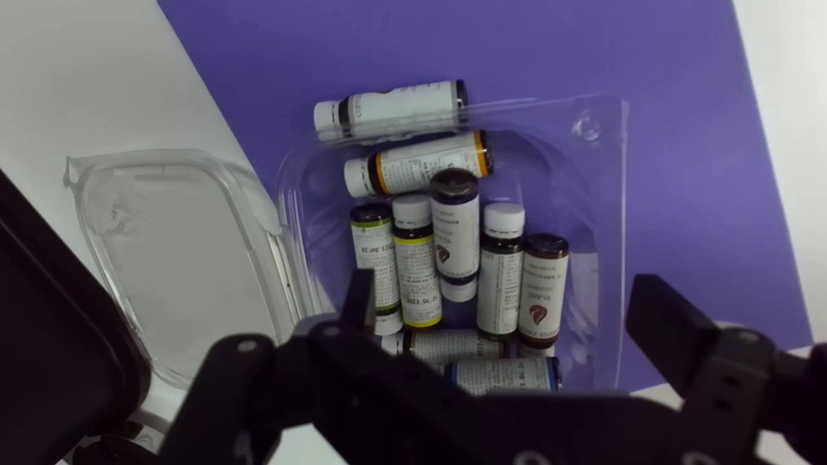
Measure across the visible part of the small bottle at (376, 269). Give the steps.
Physical size ≈ 8.1 cm
Opposite edges: (370, 204), (382, 334)
Apparent size = sqrt((382 - 370)^2 + (334 - 204)^2) = 131 px
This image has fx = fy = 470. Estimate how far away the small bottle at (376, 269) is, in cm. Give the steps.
Depth = focal length * physical size / apparent size = 470 * 8.1 / 131 = 29.1 cm
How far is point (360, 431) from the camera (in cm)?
10.0
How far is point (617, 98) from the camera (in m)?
0.24
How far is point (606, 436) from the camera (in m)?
0.09
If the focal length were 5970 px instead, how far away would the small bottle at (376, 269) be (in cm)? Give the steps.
Depth = focal length * physical size / apparent size = 5970 * 8.1 / 131 = 369.1 cm
